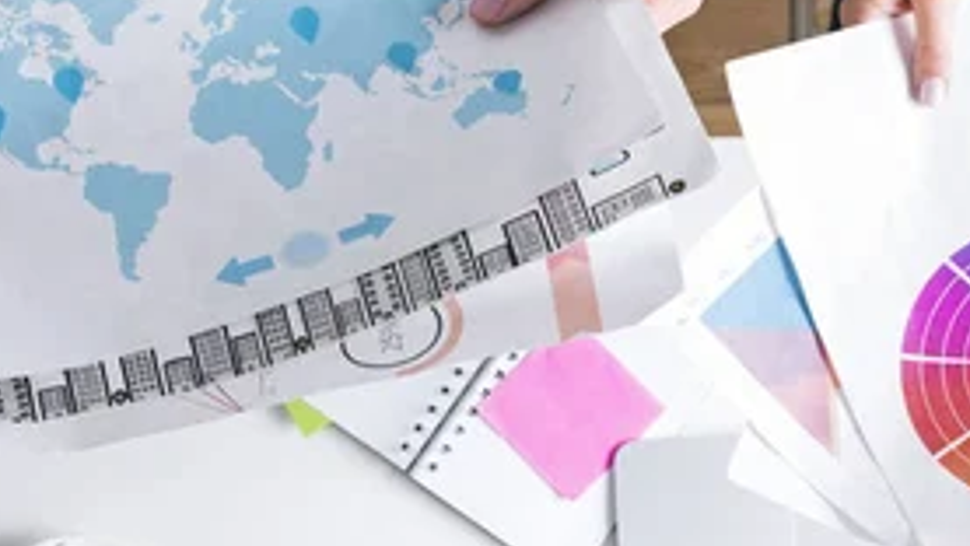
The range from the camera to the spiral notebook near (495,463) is 1.49 m.
